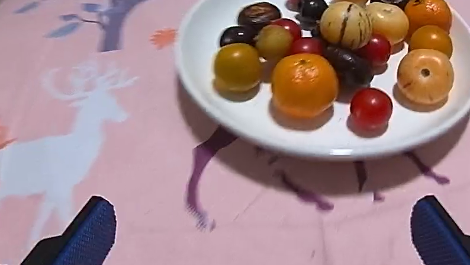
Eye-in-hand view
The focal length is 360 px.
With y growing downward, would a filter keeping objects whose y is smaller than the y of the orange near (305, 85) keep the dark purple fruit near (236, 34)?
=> Yes.
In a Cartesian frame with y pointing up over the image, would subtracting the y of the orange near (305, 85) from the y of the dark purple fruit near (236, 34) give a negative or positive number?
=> Positive.
